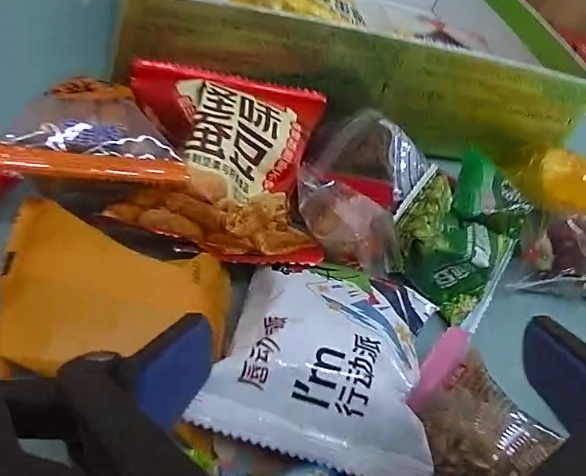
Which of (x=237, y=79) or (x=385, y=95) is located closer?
(x=237, y=79)

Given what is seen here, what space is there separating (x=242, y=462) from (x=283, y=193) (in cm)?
10.1

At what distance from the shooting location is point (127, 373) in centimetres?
10.5

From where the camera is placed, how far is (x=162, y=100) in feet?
0.756

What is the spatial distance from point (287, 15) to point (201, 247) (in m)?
0.103

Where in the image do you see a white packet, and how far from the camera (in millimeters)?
[324, 389], 173 millimeters

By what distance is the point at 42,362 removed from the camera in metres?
0.160

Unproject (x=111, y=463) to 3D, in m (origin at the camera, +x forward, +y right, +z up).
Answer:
(0.070, -0.024, -0.029)

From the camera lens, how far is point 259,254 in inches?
8.69

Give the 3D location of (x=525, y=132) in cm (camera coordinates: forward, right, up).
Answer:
(32.6, 13.6, 6.1)

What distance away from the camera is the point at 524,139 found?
331 mm

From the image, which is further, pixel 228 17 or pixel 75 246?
pixel 228 17

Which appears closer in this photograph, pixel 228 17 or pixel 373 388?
pixel 373 388

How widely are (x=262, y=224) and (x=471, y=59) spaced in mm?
139

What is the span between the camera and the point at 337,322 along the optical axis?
185 mm

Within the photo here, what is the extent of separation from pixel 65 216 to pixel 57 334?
0.044 metres

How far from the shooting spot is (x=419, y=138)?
31.3cm

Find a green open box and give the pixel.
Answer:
(356, 71)

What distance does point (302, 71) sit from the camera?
0.854ft
